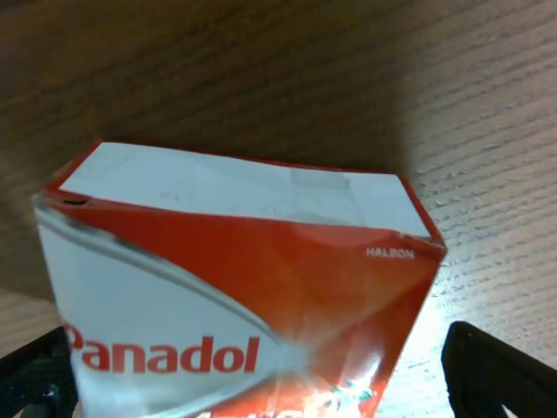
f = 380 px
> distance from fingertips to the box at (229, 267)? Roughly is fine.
about 0.04 meters
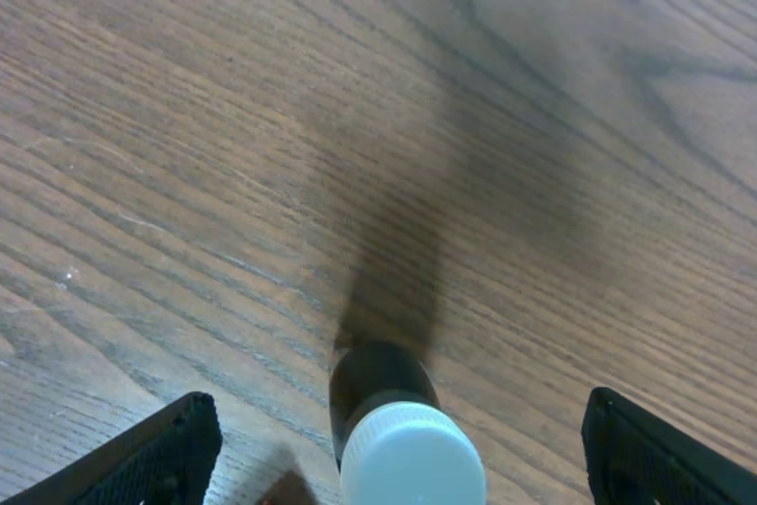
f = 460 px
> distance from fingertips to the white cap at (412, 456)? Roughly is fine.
about 0.01 meters
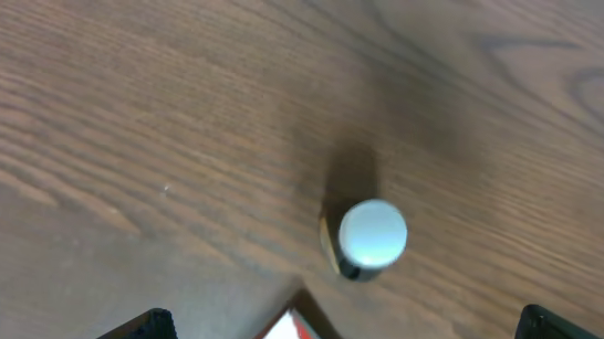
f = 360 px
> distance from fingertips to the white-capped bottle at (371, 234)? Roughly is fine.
about 0.07 meters
